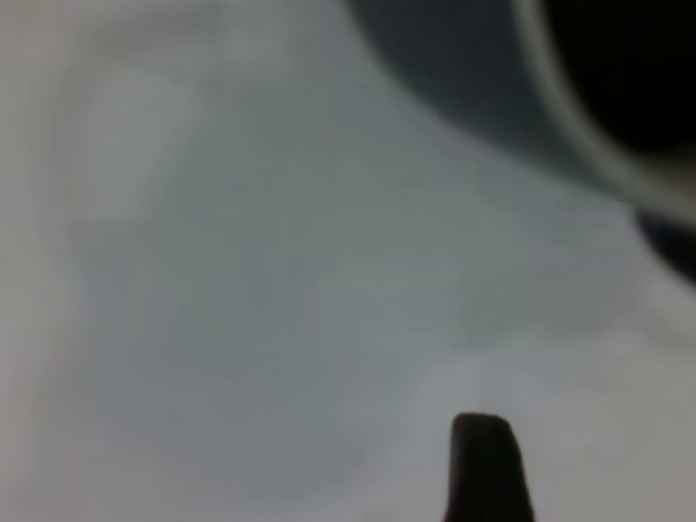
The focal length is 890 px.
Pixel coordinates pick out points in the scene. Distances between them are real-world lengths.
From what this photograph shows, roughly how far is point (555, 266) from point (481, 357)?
0.092ft

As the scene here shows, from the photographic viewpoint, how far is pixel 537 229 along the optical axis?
205 mm

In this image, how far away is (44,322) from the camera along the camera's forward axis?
187 millimetres

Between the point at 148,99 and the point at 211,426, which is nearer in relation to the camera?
the point at 148,99

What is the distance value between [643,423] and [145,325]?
130 millimetres

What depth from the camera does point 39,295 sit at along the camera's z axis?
0.184 metres

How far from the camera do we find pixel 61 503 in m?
0.205

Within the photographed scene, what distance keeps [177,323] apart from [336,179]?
47mm

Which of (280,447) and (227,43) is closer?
(227,43)

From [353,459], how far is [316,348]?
3.3 centimetres

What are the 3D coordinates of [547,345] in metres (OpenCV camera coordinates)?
(0.048, 0.020, 0.219)

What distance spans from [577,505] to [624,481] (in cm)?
1.4

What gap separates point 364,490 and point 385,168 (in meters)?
0.083

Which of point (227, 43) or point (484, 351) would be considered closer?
point (227, 43)

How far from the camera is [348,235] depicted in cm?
19.5

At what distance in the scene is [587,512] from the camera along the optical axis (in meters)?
0.243

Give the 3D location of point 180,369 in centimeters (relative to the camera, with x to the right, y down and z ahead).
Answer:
(-3.7, 2.4, 19.9)

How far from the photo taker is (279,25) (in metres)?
0.174

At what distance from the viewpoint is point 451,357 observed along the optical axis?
21.4 cm

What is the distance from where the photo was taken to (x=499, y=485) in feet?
0.343

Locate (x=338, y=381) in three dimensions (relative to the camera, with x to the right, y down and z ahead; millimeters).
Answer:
(-2, 28, 210)
